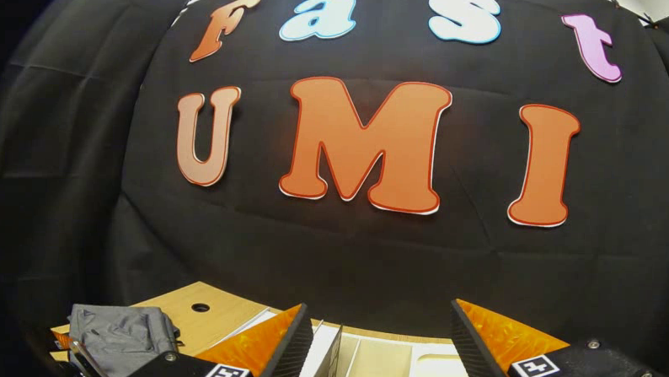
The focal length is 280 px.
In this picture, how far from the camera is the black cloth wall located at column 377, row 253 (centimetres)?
~56 centimetres.

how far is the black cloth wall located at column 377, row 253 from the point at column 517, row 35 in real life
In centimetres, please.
~67 centimetres.

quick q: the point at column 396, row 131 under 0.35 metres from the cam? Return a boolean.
False

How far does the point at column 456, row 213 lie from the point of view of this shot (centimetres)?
~49 centimetres.

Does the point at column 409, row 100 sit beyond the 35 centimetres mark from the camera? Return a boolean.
True

